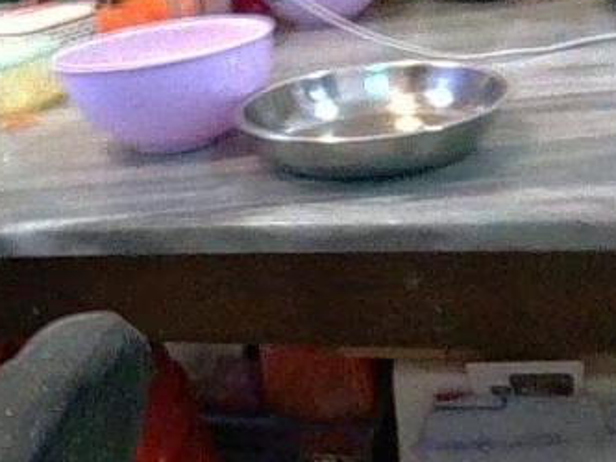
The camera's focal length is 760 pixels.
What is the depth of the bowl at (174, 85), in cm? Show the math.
Actual size ~ 12.3 cm
Edge pixels: (70, 103), (271, 69)
Size in pixels = sqrt((271 - 70)**2 + (103 - 69)**2) = 204 px
Depth = focal length * actual size / size in pixels = 760 * 12.3 / 204 = 45.8 cm
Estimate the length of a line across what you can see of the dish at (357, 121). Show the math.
Actual size ~ 13.4 cm
Edge pixels: (241, 131), (498, 110)
Size in pixels = sqrt((498 - 241)**2 + (131 - 110)**2) = 258 px
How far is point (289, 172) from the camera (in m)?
0.419
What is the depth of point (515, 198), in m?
0.354
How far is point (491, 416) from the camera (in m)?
0.902
